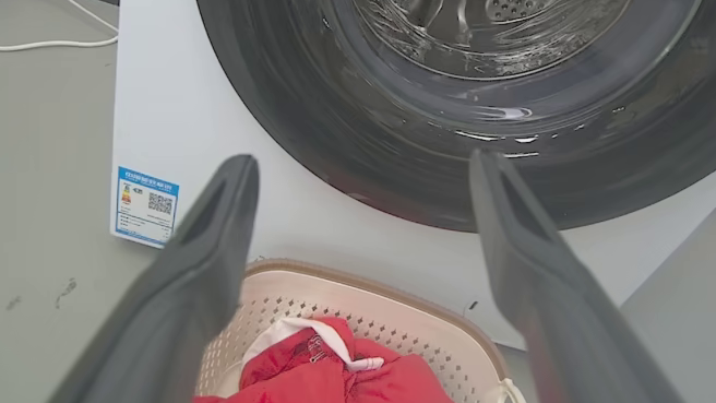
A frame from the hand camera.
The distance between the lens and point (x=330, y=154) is 50 cm.
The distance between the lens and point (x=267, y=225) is 62 cm.
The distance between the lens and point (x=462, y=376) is 59 cm.
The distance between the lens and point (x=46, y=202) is 71 cm.
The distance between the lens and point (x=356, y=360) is 57 cm.
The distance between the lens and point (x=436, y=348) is 60 cm.
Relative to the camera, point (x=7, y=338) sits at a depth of 59 cm.
